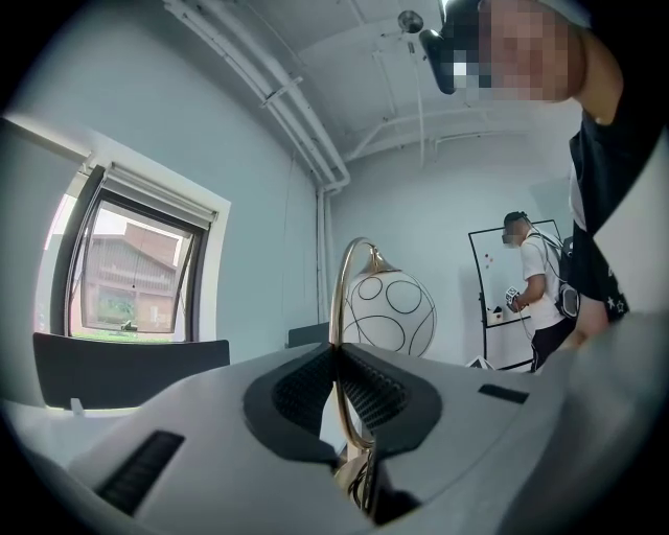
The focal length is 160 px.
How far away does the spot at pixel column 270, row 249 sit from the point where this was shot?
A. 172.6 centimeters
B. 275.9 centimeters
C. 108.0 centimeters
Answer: C. 108.0 centimeters
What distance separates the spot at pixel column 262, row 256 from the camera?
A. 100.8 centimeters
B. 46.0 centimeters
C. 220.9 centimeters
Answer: A. 100.8 centimeters
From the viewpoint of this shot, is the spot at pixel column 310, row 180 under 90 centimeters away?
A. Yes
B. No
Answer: B. No
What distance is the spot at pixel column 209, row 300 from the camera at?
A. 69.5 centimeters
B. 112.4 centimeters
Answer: A. 69.5 centimeters
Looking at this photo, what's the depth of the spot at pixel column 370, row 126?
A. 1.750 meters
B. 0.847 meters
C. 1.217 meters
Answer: A. 1.750 meters
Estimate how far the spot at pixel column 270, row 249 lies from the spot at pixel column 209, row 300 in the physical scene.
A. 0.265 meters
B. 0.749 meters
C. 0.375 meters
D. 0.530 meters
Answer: D. 0.530 meters
